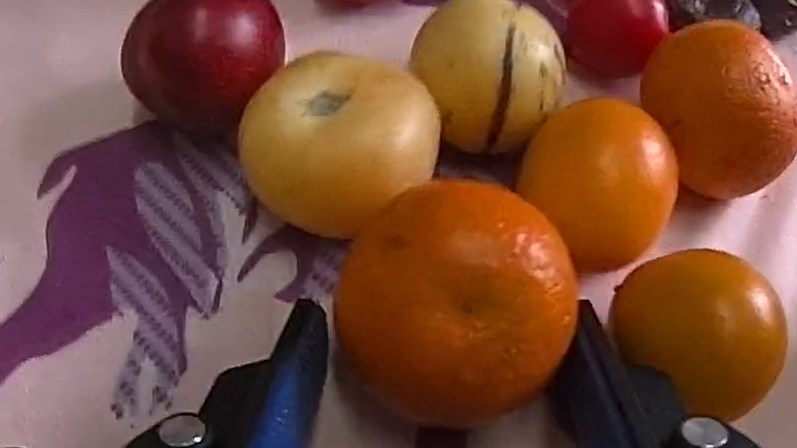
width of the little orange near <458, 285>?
4.3 cm
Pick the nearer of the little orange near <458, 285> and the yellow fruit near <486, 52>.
The little orange
